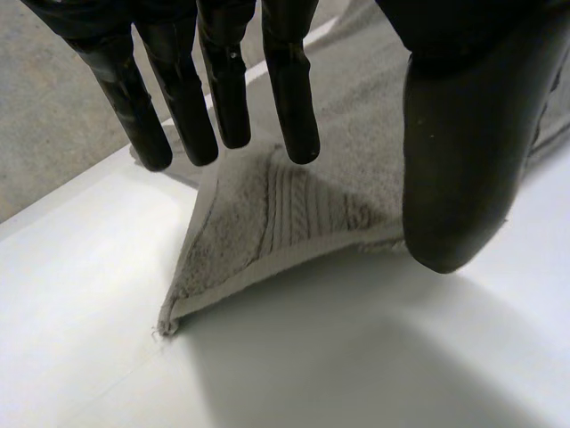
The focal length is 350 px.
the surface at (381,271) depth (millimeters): 241
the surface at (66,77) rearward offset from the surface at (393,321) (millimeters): 326
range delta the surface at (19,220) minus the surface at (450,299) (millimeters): 303
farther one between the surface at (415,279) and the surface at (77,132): surface at (77,132)
